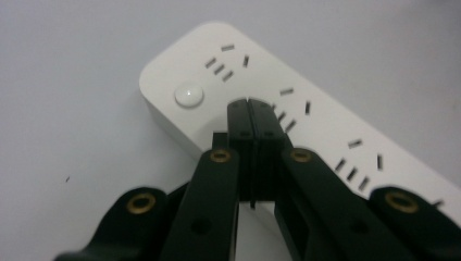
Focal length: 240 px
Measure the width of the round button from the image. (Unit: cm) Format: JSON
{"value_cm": 1.4}

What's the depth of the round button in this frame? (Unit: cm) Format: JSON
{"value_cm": 12.1}

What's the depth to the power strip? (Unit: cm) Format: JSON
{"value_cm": 12.9}

